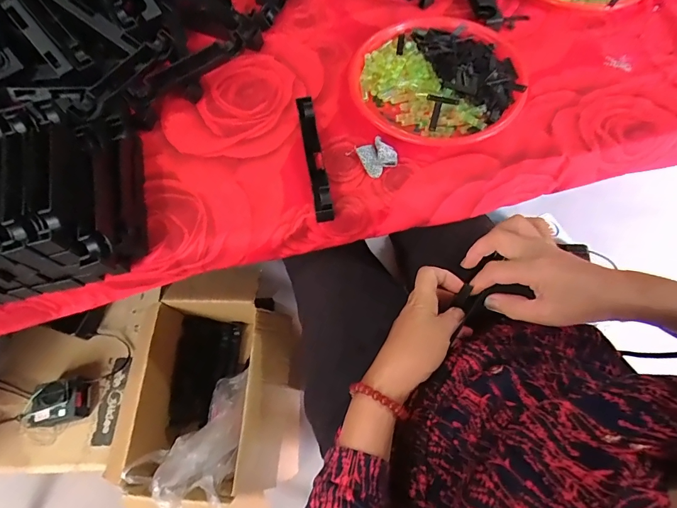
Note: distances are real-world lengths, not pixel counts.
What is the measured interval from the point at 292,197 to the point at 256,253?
0.094 meters

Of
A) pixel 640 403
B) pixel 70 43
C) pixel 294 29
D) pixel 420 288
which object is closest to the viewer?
pixel 640 403

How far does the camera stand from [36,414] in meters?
0.701

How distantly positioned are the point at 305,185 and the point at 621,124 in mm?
503

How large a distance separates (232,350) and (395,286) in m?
0.408

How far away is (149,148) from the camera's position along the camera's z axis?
0.585m

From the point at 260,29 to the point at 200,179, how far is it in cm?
28.4

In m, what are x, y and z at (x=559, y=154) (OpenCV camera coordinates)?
(0.325, -0.147, 0.572)

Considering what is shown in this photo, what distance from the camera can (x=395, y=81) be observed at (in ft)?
1.951

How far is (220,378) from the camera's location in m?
0.794

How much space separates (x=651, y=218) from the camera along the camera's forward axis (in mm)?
1026

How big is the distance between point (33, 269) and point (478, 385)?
0.498 meters

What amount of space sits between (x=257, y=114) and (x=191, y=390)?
0.546 metres

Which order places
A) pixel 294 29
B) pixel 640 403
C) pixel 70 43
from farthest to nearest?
1. pixel 294 29
2. pixel 70 43
3. pixel 640 403

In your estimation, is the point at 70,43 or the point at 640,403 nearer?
the point at 640,403

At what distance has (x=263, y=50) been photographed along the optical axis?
661mm

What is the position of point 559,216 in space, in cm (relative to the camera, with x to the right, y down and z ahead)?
(57.7, -9.8, 101.2)

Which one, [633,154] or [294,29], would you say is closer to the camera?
[633,154]

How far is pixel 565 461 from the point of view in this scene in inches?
9.77

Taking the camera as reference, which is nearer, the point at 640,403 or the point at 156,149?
the point at 640,403

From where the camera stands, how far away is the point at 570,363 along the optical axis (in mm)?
372

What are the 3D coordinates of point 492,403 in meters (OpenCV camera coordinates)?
(0.135, 0.131, 0.341)

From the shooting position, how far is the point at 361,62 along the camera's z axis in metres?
0.601
